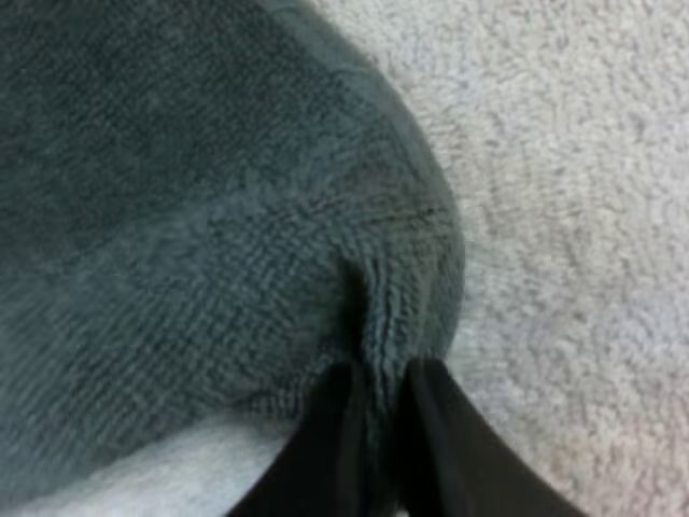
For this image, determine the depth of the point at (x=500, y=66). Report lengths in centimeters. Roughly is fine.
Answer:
13
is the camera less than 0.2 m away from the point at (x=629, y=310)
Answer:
yes
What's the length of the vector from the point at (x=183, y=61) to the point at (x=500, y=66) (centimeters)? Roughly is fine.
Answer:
7
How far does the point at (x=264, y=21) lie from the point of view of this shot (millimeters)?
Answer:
137
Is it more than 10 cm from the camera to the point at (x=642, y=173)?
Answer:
yes
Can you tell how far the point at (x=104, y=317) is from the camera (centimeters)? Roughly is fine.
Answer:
13
